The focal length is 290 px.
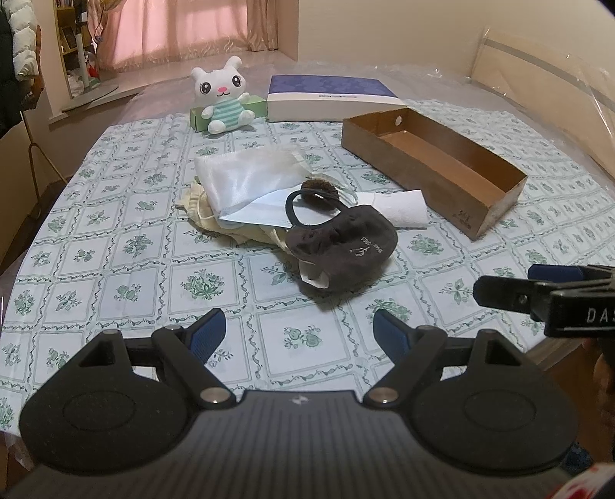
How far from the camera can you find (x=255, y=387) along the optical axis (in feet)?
0.804

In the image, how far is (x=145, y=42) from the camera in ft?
4.912

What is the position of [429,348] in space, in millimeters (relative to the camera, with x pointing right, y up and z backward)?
(41, -34, -80)

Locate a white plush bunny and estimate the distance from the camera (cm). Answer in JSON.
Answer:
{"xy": [223, 96], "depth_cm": 57.2}

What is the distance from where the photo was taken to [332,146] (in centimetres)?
57.6

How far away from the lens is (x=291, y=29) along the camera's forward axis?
129.4 centimetres

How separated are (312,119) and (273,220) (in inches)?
17.08

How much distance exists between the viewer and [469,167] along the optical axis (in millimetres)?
535

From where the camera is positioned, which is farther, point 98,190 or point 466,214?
point 98,190

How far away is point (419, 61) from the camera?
1.377 metres

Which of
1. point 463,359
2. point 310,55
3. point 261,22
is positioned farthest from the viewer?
point 261,22

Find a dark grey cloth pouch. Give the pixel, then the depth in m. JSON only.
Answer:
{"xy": [342, 249], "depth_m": 0.315}

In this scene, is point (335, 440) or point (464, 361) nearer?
point (335, 440)

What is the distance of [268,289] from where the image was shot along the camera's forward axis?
32.3cm

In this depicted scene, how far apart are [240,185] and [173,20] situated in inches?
80.40

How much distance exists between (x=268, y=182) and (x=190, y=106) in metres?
0.613

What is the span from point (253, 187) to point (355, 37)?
140.9 cm

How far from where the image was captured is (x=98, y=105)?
1.121 metres

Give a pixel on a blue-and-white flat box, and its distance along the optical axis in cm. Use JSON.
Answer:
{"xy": [330, 98], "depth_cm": 64.4}

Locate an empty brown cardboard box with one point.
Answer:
(434,165)

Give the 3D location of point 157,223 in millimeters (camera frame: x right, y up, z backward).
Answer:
(-214, 28, -394)

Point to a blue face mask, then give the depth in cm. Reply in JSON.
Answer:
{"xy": [257, 211], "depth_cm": 34.6}

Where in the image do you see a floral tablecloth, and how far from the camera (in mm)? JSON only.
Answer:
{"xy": [115, 268], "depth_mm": 332}
